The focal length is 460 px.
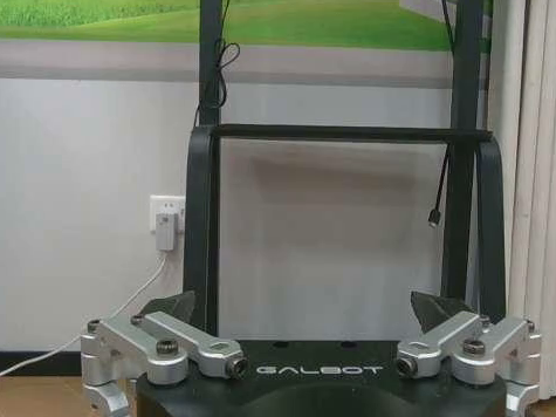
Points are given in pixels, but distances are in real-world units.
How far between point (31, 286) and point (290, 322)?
0.614 metres

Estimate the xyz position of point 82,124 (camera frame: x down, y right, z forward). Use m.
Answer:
(-0.188, -0.438, 1.020)

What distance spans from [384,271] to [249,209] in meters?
0.356

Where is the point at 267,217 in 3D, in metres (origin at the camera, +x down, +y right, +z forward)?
(0.021, -0.024, 1.071)

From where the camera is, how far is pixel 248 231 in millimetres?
1074

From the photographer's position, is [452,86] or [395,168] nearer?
[452,86]

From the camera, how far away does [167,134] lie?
3.386 feet

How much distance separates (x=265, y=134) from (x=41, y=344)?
0.774m

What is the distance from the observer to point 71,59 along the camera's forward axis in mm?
998

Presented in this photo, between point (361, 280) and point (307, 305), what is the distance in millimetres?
142

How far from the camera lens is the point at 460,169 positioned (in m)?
0.933

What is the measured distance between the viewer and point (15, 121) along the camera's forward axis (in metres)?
1.012

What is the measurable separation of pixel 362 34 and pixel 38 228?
86.3 cm

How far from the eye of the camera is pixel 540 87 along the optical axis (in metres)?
0.907

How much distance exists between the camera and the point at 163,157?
3.409 ft

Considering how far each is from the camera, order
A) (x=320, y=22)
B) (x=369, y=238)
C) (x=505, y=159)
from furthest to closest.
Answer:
(x=369, y=238) → (x=320, y=22) → (x=505, y=159)

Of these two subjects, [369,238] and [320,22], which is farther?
[369,238]

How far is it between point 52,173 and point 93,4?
387 mm

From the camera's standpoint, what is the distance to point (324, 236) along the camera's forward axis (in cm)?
108.4

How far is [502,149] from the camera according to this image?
0.932 meters

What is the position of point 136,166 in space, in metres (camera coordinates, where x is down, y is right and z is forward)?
(-0.094, -0.321, 1.039)

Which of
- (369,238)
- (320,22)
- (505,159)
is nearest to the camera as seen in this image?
(505,159)

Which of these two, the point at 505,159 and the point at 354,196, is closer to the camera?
the point at 505,159
